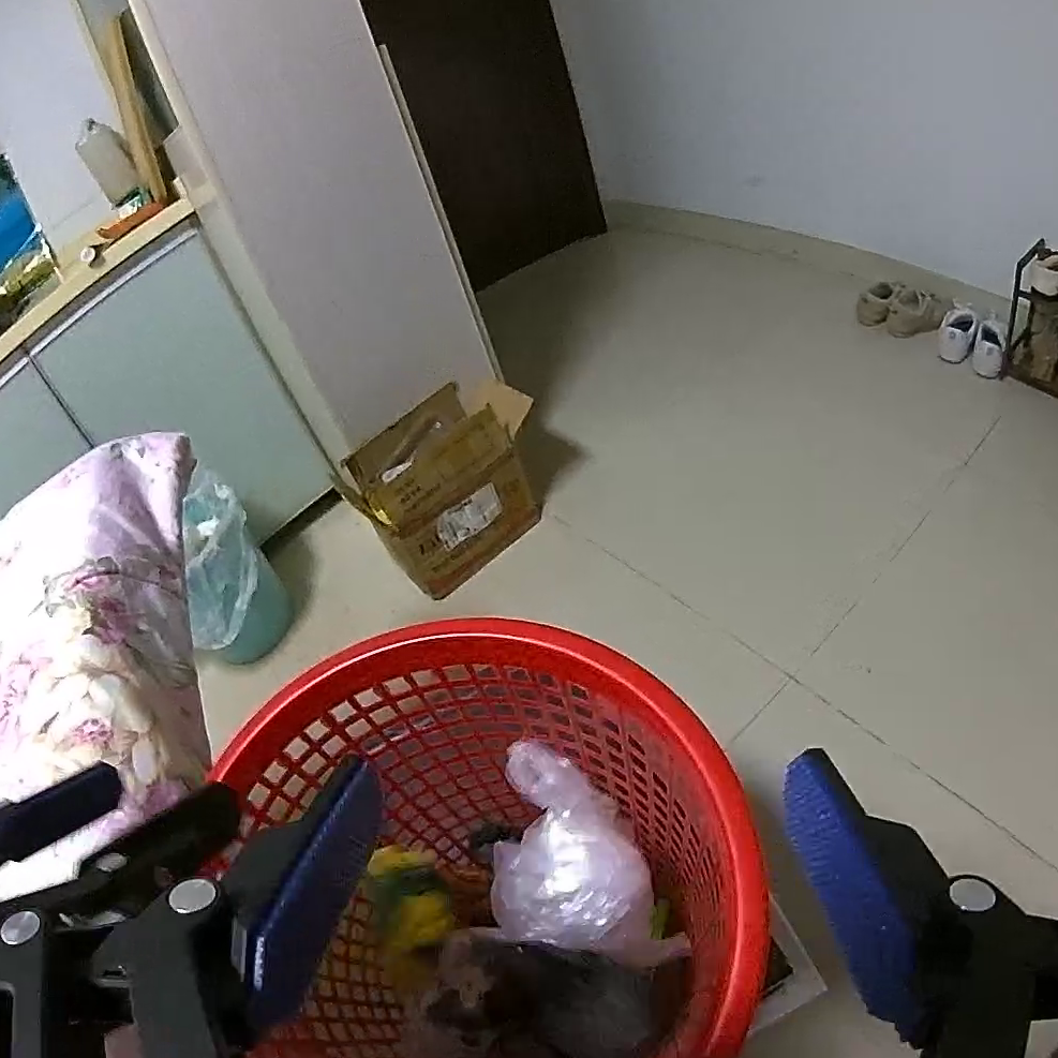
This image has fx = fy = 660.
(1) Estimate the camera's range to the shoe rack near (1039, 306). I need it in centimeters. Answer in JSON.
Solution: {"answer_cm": 107.6}
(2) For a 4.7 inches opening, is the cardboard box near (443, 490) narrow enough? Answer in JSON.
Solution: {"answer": false}
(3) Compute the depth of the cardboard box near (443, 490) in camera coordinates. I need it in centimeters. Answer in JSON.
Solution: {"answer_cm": 106.6}
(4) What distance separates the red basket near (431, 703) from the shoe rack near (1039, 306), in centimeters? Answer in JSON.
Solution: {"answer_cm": 149.0}
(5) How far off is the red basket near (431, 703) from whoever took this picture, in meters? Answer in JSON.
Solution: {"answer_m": 0.261}
